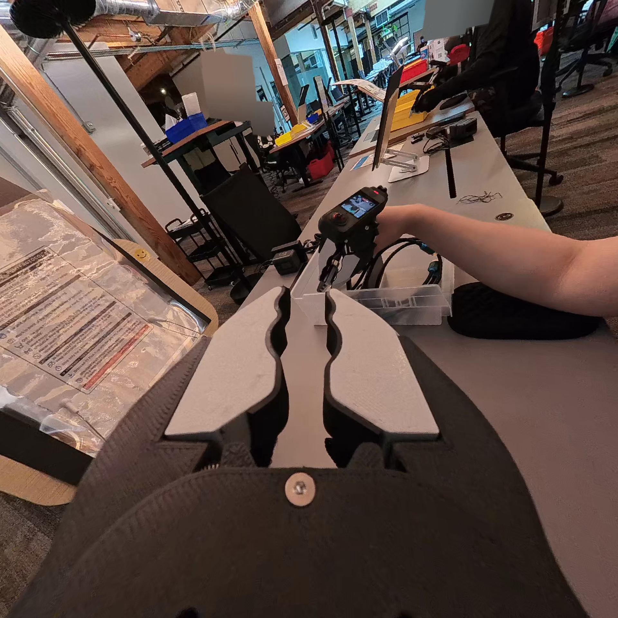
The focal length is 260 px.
In this image, pixel (591, 130) is behind pixel (609, 247) by roughly 180.7 centimeters.
Pixel (78, 454) and pixel (99, 545) are 40.4 centimeters apart.
The nearer to the camera, of pixel (13, 438) and pixel (253, 424), is pixel (253, 424).
Along the camera's viewing axis, pixel (78, 454) is 32.5 centimeters out.
Between pixel (99, 545) and pixel (291, 440), the lens is nearest to pixel (99, 545).
The distance of pixel (609, 247) from pixel (13, 438) is about 76.4 centimeters.
